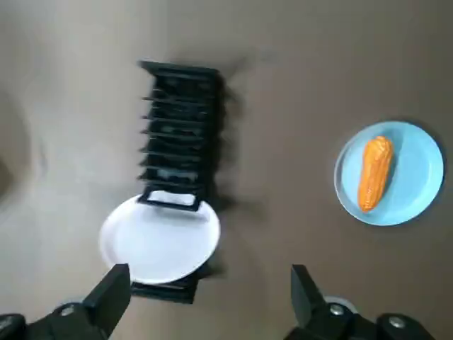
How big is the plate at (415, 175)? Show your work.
Real size: about 18.7 cm
Edges: (349, 213), (428, 134)
Size in the image = sqrt((428 - 349)^2 + (213 - 134)^2) = 112 px
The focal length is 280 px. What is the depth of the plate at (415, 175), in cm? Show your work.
Depth = focal length * real size / size in the image = 280 * 18.7 / 112 = 46.8 cm
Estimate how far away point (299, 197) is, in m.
0.51
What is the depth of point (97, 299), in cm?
10.6
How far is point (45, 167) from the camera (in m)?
0.53
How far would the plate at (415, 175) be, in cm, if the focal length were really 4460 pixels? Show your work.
Depth = focal length * real size / size in the image = 4460 * 18.7 / 112 = 744.7 cm
